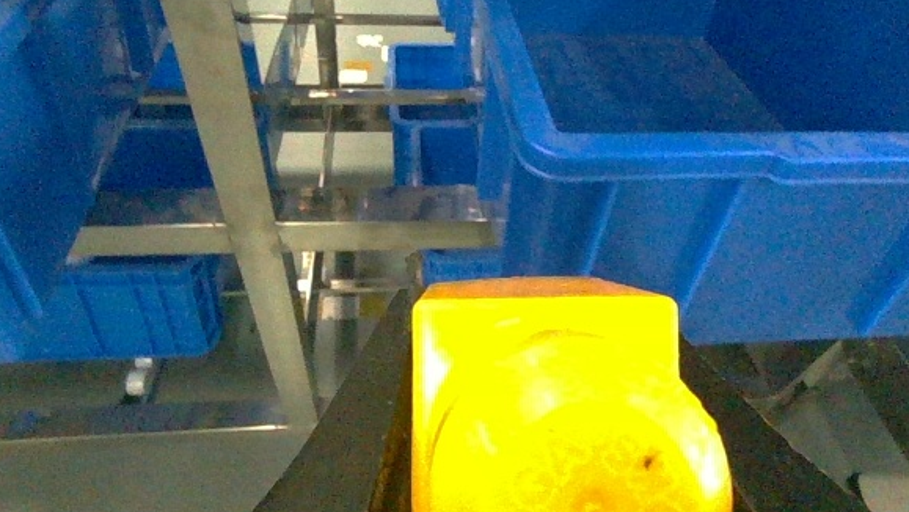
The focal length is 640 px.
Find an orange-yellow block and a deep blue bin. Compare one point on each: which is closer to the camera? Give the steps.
Orange-yellow block: pixel (556, 410), depth ≈ 6.0 cm
Deep blue bin: pixel (682, 82), depth ≈ 70.2 cm
Depths: 6.0 < 70.2
Closer: orange-yellow block
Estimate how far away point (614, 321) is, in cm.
7.1
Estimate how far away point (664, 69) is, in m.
0.730
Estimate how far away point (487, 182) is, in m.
0.453
